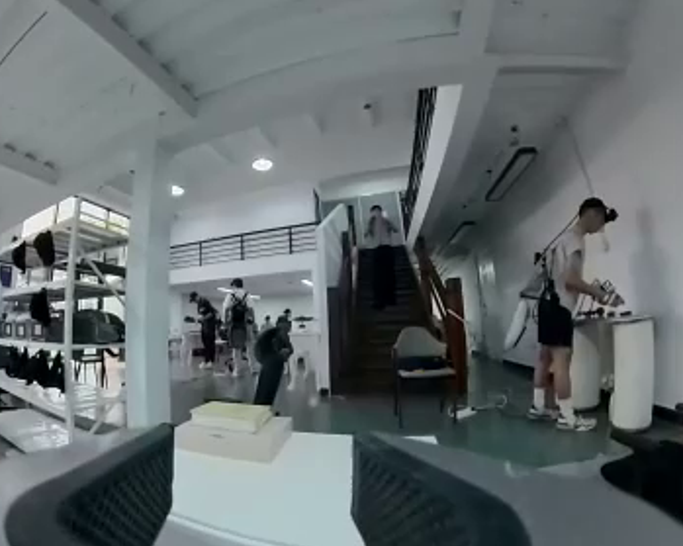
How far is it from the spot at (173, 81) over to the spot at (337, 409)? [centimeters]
Looks like 309.7 centimeters.
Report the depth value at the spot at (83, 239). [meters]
Close to 1.675 meters.
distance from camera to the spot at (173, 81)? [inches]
That's 62.7 inches.
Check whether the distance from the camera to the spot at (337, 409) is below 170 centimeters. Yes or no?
no
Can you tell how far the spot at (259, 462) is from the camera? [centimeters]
Around 65.2 centimeters.
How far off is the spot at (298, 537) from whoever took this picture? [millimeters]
It's 384 millimeters away.
